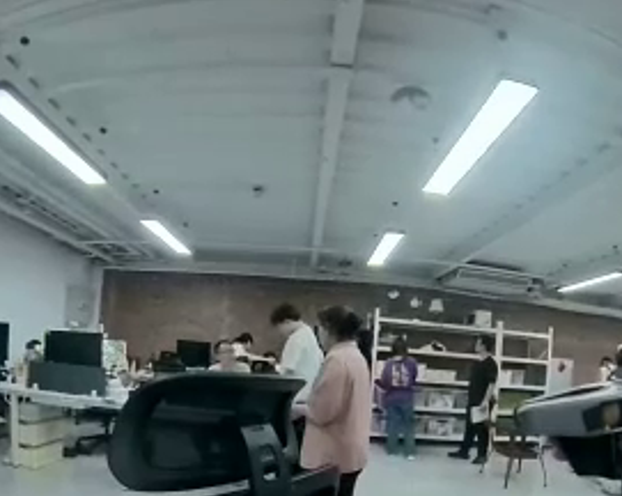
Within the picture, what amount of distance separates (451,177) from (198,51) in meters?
1.837

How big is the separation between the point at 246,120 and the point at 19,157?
87.08 inches

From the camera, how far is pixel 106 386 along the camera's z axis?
2462 millimetres

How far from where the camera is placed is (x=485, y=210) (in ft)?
12.502

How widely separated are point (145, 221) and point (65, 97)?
1714mm

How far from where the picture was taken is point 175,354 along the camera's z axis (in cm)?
479.6

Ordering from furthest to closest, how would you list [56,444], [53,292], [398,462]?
[53,292] → [398,462] → [56,444]

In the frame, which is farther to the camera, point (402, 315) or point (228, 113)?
point (402, 315)

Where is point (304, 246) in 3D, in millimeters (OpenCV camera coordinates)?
(-98, -22, 5113)

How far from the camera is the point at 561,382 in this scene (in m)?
4.743

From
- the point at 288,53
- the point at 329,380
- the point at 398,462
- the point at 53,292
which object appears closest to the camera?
the point at 329,380

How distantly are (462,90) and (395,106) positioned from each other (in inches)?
18.08

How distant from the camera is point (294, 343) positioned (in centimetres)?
282.3

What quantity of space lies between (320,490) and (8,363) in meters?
3.767

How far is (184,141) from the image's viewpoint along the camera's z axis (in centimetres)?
301.1

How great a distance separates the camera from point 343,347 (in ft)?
5.274

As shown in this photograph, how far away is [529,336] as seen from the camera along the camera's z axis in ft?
16.404

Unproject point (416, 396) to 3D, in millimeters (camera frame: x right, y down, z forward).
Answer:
(1588, 2090, 4647)

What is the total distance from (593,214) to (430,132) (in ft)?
7.418

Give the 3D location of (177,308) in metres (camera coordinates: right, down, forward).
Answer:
(-2.039, 0.859, 5.065)

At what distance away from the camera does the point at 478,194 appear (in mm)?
3518

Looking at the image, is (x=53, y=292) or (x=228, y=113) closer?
(x=228, y=113)

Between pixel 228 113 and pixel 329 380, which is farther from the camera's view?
pixel 228 113
